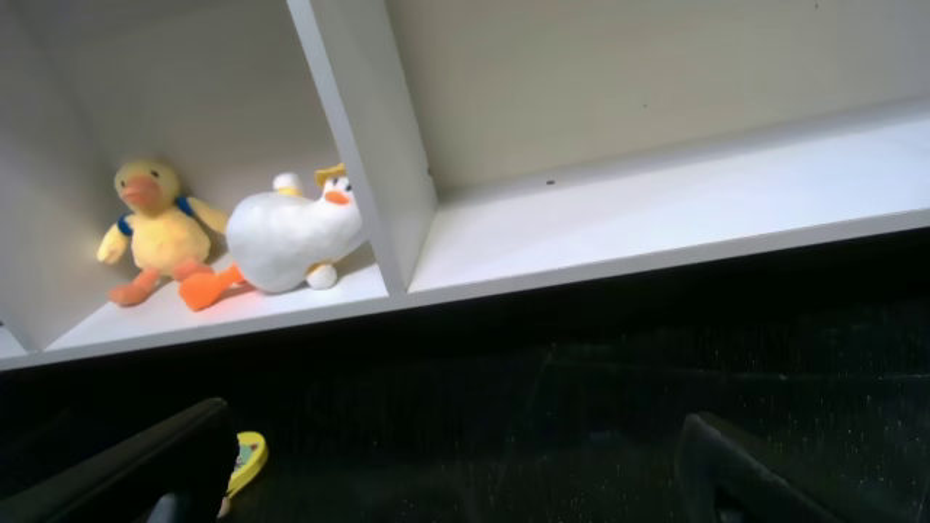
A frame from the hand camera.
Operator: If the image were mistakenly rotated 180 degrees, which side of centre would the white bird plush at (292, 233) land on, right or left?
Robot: right
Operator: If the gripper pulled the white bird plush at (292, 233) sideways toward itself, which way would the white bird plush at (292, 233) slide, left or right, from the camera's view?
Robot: right
